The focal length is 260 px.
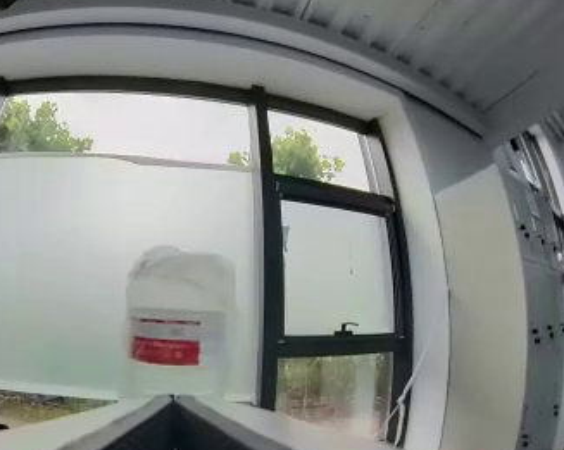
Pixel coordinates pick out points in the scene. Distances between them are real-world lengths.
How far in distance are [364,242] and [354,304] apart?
14.49 inches

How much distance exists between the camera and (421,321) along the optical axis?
4.787 feet

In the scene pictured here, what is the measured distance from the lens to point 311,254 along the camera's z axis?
4.580 feet

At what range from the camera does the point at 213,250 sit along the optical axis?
3.934ft

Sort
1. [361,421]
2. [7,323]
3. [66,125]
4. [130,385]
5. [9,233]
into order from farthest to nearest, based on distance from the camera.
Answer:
[361,421] > [66,125] > [9,233] > [7,323] > [130,385]

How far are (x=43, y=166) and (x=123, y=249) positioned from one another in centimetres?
63.7

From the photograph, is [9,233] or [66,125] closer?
[9,233]

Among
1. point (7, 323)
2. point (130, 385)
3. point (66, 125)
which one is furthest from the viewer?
point (66, 125)

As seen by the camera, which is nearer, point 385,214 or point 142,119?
point 142,119

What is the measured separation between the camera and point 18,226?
802mm

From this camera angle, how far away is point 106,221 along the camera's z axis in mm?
1013

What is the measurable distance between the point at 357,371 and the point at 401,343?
308mm

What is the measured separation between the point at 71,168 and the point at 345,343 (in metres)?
1.663

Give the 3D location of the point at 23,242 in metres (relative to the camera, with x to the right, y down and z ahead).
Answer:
(-1.140, 0.043, 0.796)

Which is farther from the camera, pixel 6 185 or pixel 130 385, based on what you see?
pixel 6 185

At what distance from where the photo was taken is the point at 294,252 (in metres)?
1.349

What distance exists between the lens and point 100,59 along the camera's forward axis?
1.118 metres

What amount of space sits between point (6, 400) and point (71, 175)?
1150 mm

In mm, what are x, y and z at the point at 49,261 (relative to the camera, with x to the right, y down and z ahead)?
(-1000, 137, 833)

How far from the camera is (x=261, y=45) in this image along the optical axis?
1.402 metres

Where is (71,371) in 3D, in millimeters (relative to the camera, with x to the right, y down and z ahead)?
(-835, 616, 738)

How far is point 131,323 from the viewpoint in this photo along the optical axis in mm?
470

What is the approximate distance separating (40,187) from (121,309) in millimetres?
751
